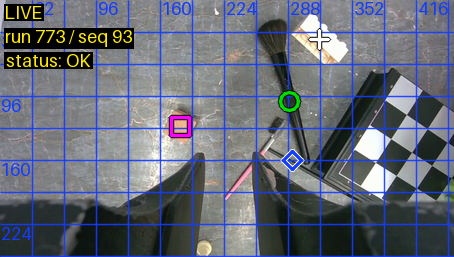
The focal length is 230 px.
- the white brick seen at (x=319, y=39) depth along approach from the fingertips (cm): 17.1
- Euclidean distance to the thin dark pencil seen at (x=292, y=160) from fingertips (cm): 19.2
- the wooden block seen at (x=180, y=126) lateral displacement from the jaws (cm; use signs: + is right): -5.5
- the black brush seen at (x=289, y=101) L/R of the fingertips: right
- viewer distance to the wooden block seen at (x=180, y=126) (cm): 27.0
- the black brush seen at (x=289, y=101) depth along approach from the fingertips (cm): 13.6
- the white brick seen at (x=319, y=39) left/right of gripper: right
